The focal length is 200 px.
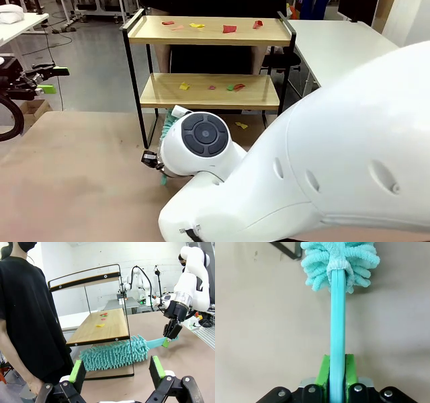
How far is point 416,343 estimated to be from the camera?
0.184m

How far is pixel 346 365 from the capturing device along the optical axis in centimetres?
13.0

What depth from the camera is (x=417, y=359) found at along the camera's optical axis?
0.182 meters

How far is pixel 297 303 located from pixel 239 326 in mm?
115

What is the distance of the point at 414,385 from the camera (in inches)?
7.04

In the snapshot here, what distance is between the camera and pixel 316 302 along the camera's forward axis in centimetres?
24.3

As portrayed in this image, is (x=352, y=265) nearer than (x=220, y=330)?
Yes

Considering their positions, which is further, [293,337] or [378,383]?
[293,337]

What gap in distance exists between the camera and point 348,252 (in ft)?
0.432

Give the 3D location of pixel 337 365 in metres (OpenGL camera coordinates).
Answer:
(0.009, -0.027, -0.120)

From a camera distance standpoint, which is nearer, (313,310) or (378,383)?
(378,383)

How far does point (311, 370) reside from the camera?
0.234 metres

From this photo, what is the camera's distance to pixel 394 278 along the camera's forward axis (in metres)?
0.203

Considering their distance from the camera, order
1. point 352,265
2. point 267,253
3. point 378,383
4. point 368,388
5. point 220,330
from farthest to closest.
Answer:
point 220,330, point 267,253, point 378,383, point 352,265, point 368,388

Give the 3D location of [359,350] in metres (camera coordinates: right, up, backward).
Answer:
(0.040, -0.031, -0.211)

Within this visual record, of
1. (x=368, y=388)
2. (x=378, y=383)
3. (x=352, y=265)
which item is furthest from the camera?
(x=378, y=383)

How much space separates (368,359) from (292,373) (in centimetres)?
9.9

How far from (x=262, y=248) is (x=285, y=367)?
0.645ft

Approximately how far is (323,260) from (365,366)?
123mm

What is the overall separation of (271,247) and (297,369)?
19.3 cm

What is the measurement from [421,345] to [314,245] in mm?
140

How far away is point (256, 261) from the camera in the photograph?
307 millimetres

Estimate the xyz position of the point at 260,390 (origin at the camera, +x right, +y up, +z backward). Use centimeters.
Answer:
(-8.8, -9.8, -26.5)
